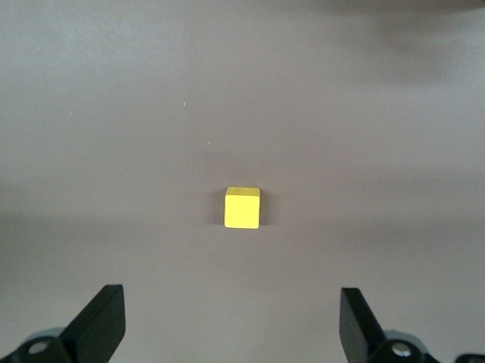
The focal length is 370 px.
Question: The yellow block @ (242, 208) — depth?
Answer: Close to 52.8cm.

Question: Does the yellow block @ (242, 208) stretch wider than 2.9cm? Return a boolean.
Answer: True

